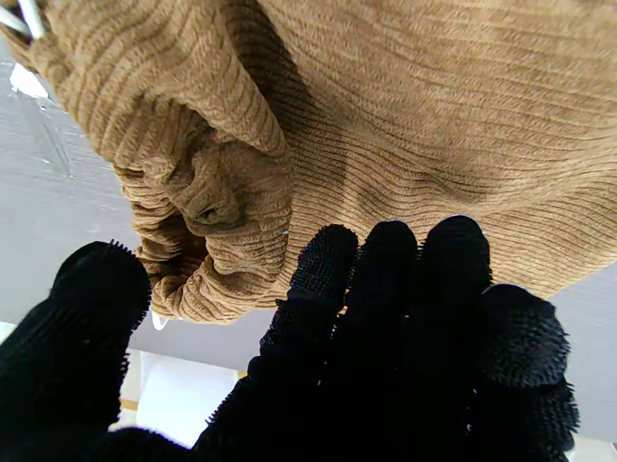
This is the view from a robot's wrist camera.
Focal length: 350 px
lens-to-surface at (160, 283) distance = 7 in
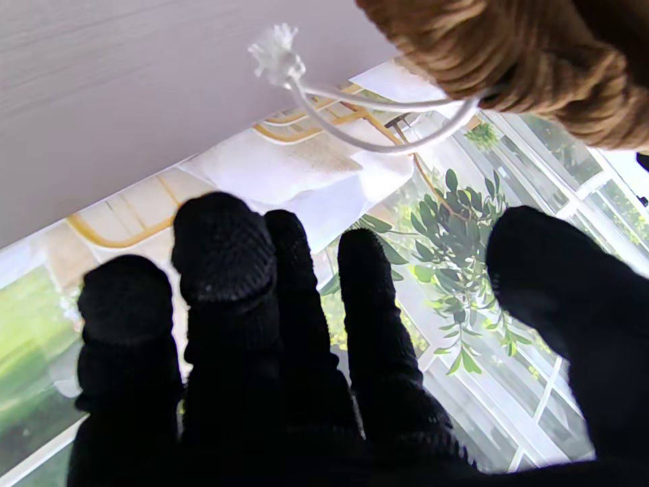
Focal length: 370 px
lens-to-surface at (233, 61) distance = 15 in
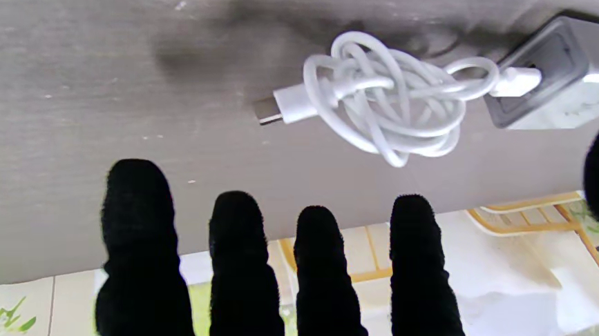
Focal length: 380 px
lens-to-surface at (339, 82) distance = 5 in
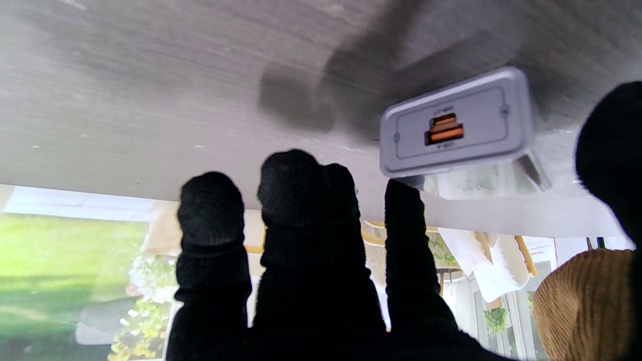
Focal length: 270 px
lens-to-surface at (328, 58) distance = 3 in
